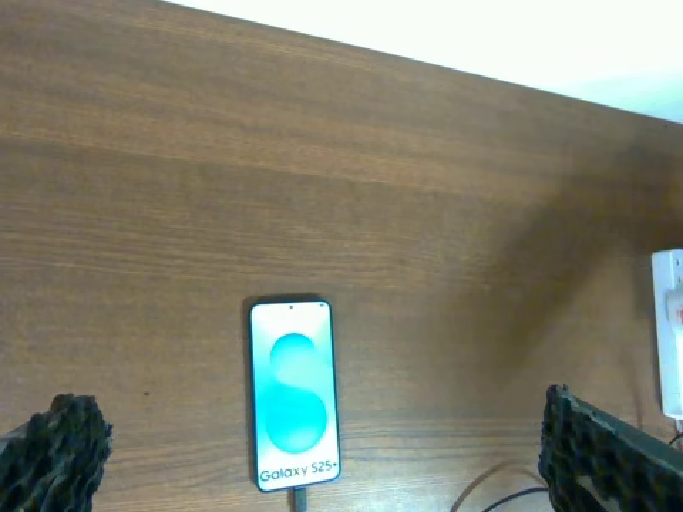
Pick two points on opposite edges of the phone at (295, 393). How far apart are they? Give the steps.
True span ≈ 7.5 cm
Endpoints: (253, 396), (336, 391)
Apparent span = sqrt((336 - 253)^2 + (396 - 391)^2) = 83 px
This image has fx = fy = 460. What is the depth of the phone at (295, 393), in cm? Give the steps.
Depth = focal length * true span / apparent span = 460 * 7.5 / 83 = 41.6 cm
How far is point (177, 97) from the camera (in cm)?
41.4
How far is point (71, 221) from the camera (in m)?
0.371
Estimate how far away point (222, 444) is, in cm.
38.5
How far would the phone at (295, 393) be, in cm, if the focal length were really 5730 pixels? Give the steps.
Depth = focal length * true span / apparent span = 5730 * 7.5 / 83 = 517.8 cm
